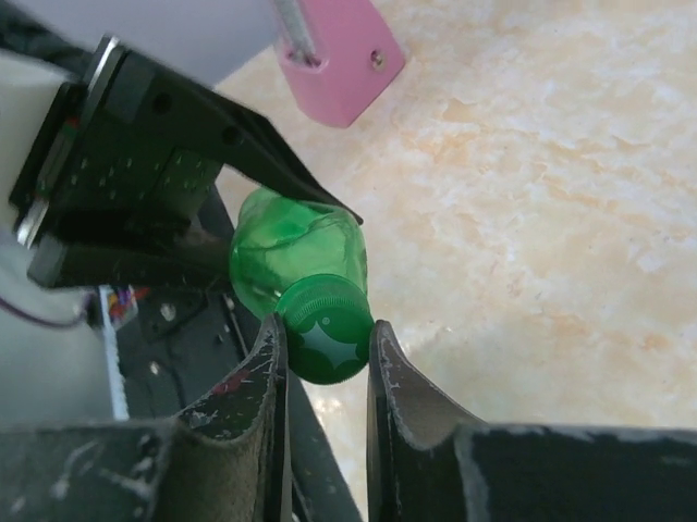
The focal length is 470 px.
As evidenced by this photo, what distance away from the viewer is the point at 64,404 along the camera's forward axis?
0.445 meters

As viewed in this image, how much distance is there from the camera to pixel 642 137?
349 millimetres

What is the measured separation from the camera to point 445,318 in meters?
0.340

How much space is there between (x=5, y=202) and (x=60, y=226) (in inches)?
0.73

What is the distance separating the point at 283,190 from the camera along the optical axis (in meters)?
0.206

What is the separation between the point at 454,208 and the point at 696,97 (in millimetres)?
194

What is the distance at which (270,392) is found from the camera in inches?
3.51

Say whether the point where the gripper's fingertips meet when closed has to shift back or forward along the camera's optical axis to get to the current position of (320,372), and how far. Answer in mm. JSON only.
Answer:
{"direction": "back", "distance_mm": 49}

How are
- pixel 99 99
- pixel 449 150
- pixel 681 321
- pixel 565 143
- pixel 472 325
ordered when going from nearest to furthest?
1. pixel 99 99
2. pixel 681 321
3. pixel 472 325
4. pixel 565 143
5. pixel 449 150

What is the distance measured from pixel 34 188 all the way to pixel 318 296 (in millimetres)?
111

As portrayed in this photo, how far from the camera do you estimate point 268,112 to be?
0.567m

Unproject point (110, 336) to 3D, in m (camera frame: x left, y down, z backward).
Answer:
(0.238, 0.076, -0.468)

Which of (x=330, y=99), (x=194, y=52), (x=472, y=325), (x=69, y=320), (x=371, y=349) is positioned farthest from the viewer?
(x=194, y=52)

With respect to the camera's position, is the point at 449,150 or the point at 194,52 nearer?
the point at 449,150

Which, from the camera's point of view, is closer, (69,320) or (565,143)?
(565,143)

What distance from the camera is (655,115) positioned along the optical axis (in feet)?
1.164

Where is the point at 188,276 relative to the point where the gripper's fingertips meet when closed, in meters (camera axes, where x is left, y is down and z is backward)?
(0.066, -0.015, -0.057)

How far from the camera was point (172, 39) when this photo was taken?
0.654 meters

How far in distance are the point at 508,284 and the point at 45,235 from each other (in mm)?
279

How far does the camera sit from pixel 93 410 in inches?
16.79

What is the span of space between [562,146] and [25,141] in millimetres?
358

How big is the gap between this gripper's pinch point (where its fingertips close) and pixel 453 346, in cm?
19.8

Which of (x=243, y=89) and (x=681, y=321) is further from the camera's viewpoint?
(x=243, y=89)

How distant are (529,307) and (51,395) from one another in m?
0.450

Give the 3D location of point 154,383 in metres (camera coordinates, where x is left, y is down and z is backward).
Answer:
(0.170, 0.107, -0.410)

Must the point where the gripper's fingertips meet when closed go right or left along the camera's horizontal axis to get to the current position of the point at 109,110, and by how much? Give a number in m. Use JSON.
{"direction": "left", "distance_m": 0.074}

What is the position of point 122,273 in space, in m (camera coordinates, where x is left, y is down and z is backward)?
(0.090, 0.005, -0.187)
